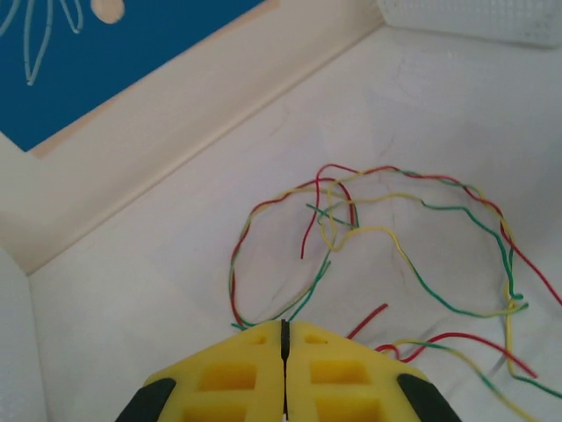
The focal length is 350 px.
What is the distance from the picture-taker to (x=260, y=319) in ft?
1.057

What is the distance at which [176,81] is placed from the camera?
492 millimetres

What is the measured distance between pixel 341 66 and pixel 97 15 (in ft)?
1.165

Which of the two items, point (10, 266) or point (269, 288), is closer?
point (269, 288)

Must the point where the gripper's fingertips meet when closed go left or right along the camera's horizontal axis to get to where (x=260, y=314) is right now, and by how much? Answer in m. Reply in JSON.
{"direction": "left", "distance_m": 0.022}

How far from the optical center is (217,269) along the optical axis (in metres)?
0.377

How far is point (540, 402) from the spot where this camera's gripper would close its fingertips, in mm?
227

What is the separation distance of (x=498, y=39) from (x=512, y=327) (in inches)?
15.88

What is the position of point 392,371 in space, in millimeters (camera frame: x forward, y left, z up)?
(65, -21, -30)

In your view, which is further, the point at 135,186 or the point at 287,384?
the point at 135,186

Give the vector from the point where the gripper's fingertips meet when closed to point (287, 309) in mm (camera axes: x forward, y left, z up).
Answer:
(227, -4, -56)

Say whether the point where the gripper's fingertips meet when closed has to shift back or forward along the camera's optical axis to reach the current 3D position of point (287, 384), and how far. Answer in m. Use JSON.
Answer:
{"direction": "back", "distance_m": 0.032}

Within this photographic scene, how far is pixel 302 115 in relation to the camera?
1.677ft

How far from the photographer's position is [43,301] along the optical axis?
1.425ft

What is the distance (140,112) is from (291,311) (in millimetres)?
352

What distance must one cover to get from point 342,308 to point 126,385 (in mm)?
215

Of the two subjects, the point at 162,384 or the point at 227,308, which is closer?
the point at 162,384

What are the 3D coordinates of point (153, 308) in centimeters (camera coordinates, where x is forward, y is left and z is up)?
(37.1, 13.8, -10.5)

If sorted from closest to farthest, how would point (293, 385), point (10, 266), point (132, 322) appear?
point (293, 385) < point (132, 322) < point (10, 266)

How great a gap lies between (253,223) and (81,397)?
241 mm

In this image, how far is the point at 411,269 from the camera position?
0.306m

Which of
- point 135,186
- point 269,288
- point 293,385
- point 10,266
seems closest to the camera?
point 293,385

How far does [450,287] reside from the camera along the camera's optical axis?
286 millimetres

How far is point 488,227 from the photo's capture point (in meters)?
0.308

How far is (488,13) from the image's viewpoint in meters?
0.441

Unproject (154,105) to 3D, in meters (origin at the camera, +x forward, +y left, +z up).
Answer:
(0.491, 0.182, 0.149)

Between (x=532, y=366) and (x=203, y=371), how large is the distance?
26.3cm
